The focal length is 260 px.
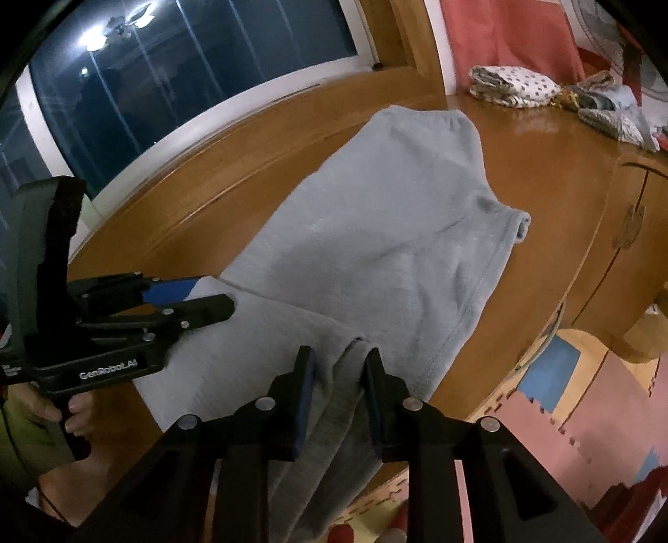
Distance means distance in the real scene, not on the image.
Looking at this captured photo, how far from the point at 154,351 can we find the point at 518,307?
0.676ft

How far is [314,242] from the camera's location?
7.37 inches

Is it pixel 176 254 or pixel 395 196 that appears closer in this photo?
pixel 395 196

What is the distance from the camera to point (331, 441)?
0.302 ft

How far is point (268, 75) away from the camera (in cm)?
36.4

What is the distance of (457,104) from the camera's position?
39.1cm

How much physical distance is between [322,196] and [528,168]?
0.22 meters

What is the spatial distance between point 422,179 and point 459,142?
90 millimetres

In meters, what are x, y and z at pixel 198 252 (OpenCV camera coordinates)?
(-0.156, -0.023, 0.265)

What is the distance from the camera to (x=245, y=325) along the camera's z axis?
0.483 feet

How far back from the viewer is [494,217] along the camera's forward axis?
0.14m

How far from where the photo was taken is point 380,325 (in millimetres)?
130

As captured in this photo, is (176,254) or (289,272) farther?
(176,254)

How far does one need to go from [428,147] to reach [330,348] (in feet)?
0.74

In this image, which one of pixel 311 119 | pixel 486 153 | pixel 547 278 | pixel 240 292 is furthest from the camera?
pixel 311 119

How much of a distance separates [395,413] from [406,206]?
5.93 inches

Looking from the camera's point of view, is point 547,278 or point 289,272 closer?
point 547,278

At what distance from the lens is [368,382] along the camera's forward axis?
0.09m

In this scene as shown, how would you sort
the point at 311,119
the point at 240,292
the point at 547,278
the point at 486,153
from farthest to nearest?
the point at 311,119, the point at 486,153, the point at 240,292, the point at 547,278

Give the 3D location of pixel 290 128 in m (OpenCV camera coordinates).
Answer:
(-0.069, -0.230, 0.360)

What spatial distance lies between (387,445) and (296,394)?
0.04 meters

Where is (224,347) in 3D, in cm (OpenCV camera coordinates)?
(-6.6, 4.5, 14.0)

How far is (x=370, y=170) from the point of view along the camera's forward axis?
0.774 feet
